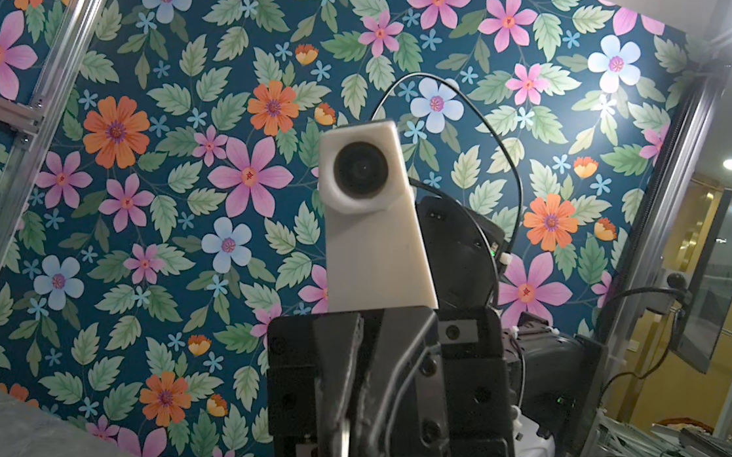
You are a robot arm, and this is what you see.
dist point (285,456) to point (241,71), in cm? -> around 68 centimetres
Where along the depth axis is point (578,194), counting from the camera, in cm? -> around 75 centimetres
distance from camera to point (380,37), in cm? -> around 75 centimetres
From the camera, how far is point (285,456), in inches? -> around 8 inches
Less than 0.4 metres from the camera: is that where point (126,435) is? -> no
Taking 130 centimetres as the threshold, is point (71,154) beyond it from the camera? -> no
